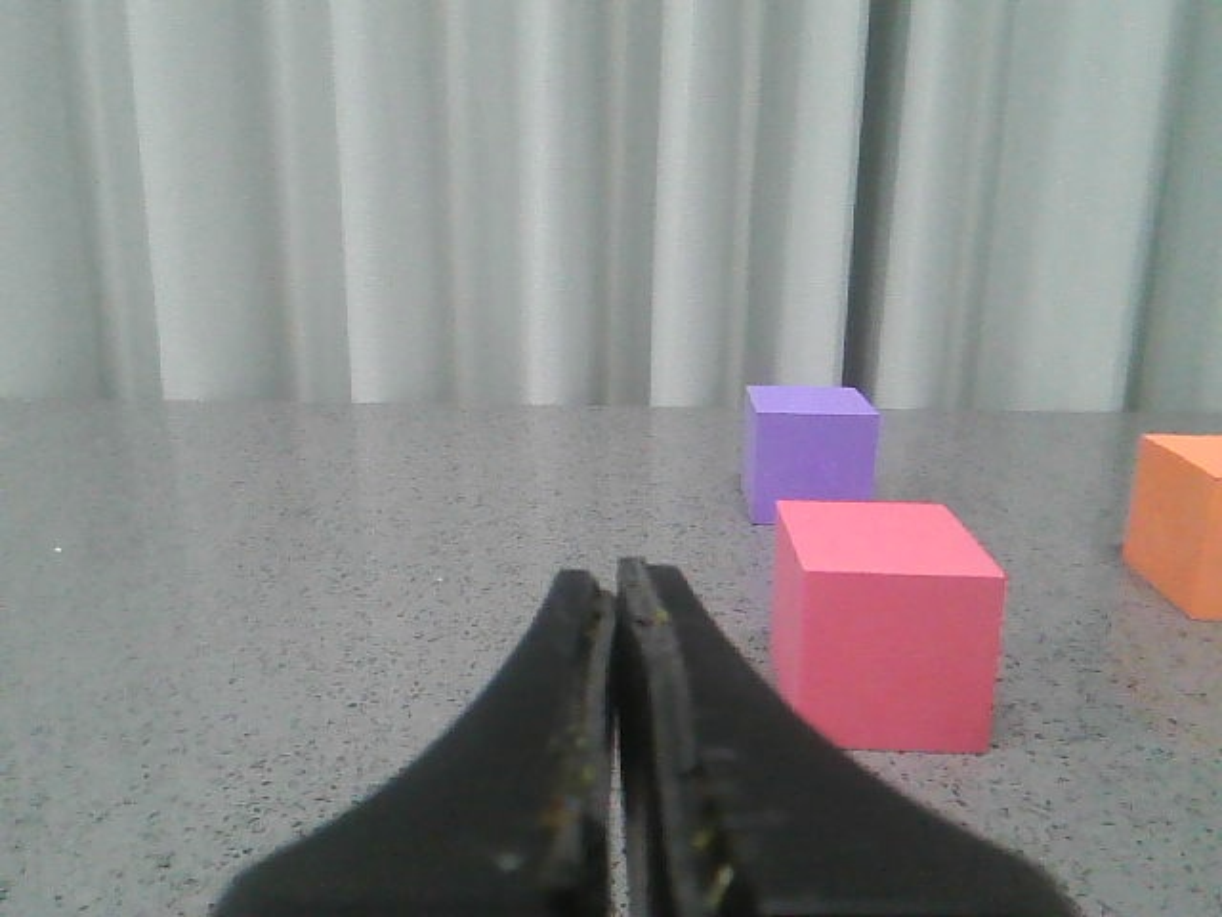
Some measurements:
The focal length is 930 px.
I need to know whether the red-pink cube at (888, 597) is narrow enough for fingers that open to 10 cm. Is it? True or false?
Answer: true
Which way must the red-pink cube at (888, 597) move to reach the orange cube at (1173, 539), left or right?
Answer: right
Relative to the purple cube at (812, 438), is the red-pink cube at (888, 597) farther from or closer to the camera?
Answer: closer
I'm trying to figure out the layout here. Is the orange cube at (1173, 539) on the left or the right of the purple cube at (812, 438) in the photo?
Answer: right
